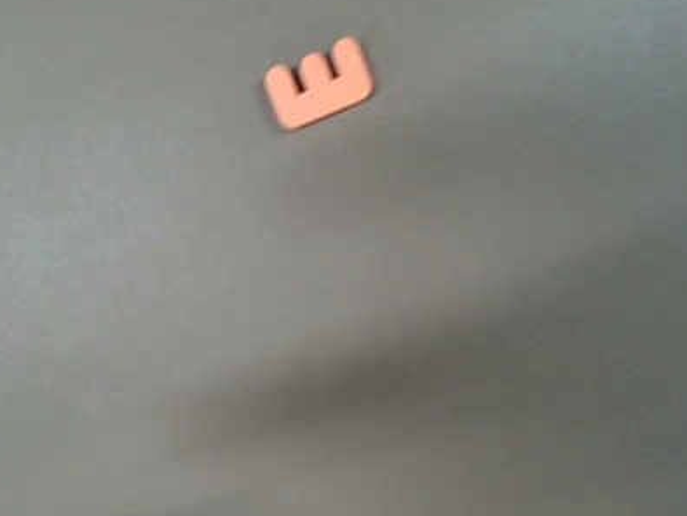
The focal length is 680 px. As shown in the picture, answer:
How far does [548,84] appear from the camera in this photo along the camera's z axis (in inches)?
9.29

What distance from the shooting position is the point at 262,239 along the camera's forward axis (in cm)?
23.8

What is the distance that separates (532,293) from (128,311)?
0.14m

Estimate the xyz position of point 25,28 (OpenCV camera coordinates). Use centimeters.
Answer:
(-10.9, -7.9, 22.8)

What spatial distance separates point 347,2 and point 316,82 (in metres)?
0.03

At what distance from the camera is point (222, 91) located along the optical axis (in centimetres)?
23.2

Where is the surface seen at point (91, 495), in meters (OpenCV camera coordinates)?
(-0.097, 0.092, 0.245)

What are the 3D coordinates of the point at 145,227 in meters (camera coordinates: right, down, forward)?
(-0.070, -0.011, 0.236)

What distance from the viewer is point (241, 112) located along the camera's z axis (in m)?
0.23

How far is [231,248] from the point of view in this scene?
23.8cm

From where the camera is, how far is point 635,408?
0.25 meters

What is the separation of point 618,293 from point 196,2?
174 mm

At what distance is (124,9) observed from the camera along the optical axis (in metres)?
0.23

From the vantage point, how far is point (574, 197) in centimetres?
24.0

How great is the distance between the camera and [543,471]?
9.81 inches

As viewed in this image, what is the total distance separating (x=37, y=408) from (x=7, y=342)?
0.03 m

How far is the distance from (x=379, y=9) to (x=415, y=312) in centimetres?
10.2

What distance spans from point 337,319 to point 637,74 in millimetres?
127
